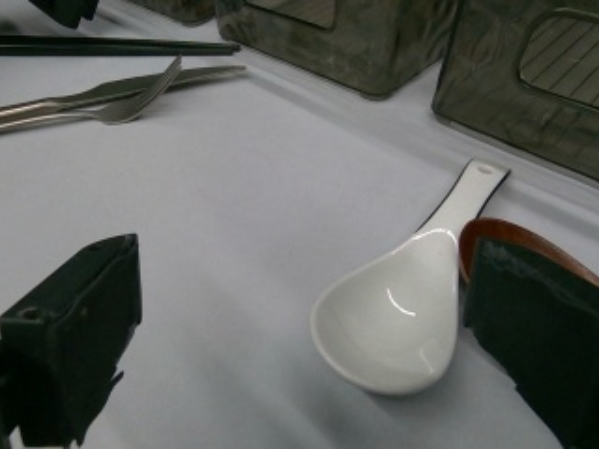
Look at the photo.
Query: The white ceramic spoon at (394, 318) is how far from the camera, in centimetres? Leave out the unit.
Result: 13.8
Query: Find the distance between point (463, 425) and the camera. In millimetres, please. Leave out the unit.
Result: 123
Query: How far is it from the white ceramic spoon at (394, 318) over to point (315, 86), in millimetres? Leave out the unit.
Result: 160
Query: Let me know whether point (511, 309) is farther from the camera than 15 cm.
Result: no
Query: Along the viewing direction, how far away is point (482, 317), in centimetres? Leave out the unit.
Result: 9.1
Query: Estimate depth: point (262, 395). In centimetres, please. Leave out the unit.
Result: 12.9
